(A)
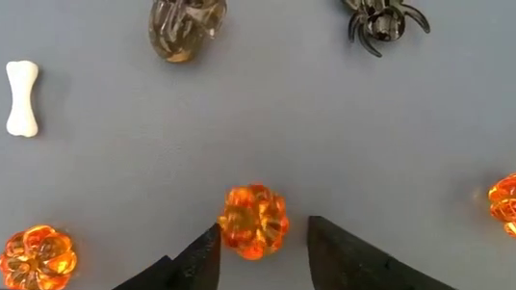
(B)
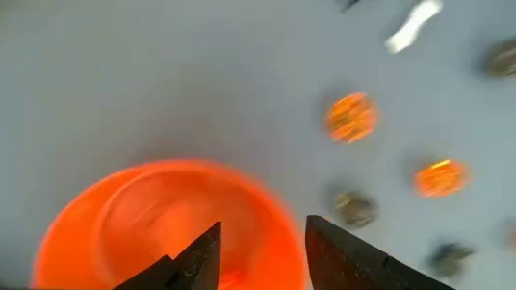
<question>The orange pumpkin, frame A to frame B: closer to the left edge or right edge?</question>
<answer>right edge</answer>
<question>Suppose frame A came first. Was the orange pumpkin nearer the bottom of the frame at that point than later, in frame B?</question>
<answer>yes</answer>
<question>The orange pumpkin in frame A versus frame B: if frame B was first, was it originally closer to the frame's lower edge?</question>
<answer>no</answer>
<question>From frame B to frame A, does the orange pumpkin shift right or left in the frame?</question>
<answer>left</answer>
